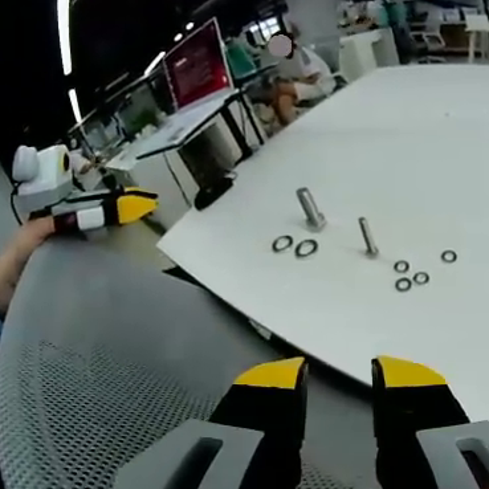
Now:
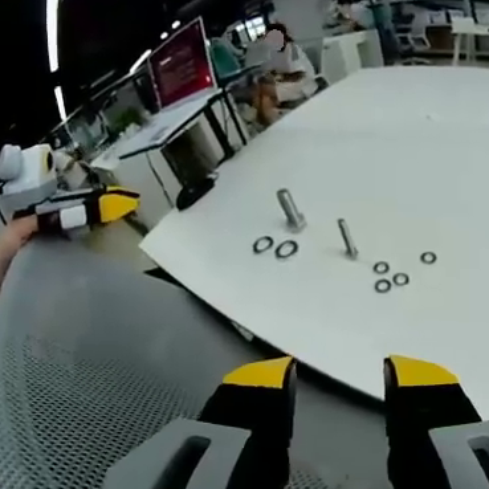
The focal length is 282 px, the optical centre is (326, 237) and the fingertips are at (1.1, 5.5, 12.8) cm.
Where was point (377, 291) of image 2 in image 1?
[397, 289]
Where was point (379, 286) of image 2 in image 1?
[399, 285]
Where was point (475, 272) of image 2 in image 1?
out of view
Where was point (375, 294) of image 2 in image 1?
[395, 293]
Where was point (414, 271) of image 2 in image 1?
[434, 269]
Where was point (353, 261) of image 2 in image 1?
[373, 260]
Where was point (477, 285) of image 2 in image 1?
out of view
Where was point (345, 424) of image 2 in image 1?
[363, 424]
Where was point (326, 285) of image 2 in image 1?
[346, 284]
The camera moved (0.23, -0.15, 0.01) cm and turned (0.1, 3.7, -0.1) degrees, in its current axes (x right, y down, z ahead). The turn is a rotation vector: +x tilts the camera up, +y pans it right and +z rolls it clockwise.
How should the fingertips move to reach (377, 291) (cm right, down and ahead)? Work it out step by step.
Match in image 1: (397, 289)
Lens distortion: small
Without the rotation = (397, 289) rotated by (-0.1, -3.7, 0.1) degrees = (378, 289)
Parallax in y = 289 - 291 = -2 px, too small to triangulate
Estimated depth ~ 31.6 cm
Right of the camera ~ 5.9 cm
Down from the camera ~ 6.2 cm
Offset = (right, down, depth) - fingertips = (5.9, 6.2, 31.6) - (1.1, 5.5, 12.8) = (4.8, 0.7, 18.8) cm
Between the fingers? no
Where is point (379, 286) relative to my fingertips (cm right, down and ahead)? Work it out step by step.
Match in image 1: (399, 285)
Lens distortion: small
Without the rotation = (399, 285) rotated by (-0.1, -3.7, 0.1) degrees = (380, 285)
Parallax in x = 380 - 379 = 1 px, too small to triangulate
Estimated depth ~ 31.9 cm
Right of the camera ~ 6.2 cm
Down from the camera ~ 5.8 cm
Offset = (right, down, depth) - fingertips = (6.2, 5.8, 31.9) - (1.1, 5.5, 12.8) = (5.1, 0.3, 19.1) cm
Between the fingers? no
